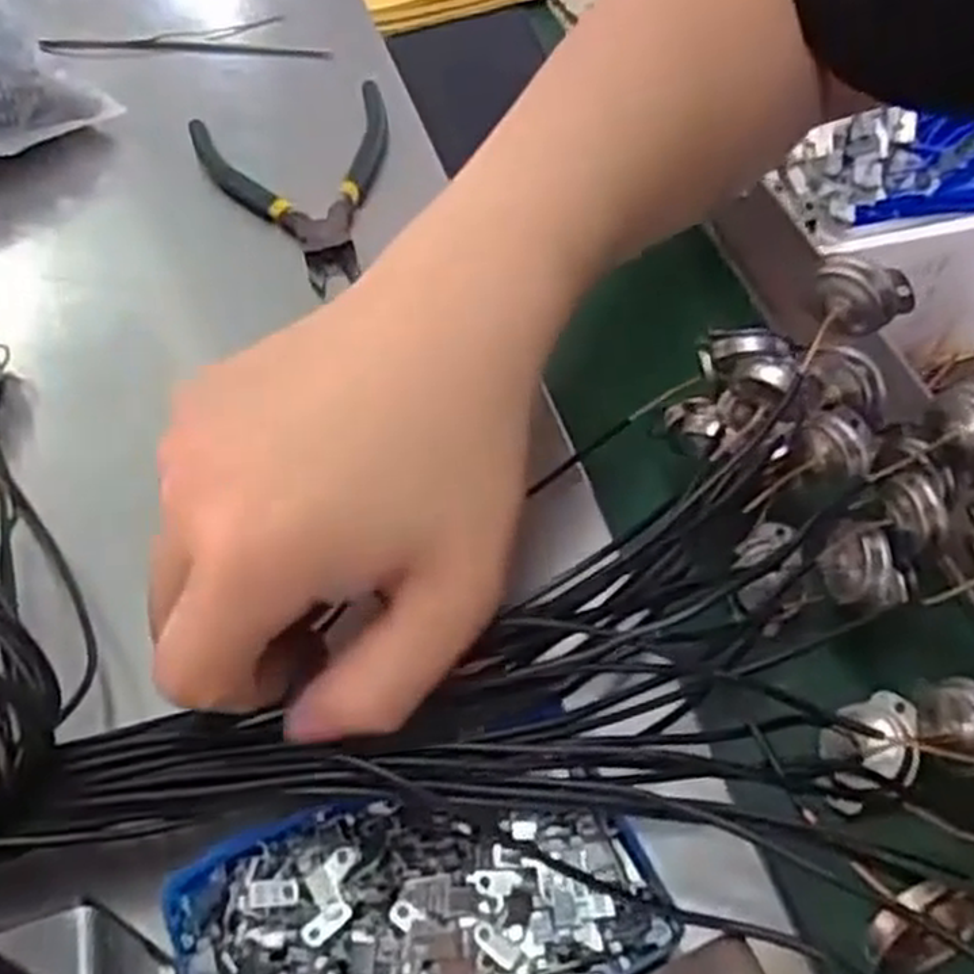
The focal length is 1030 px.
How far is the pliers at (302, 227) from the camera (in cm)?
44.5
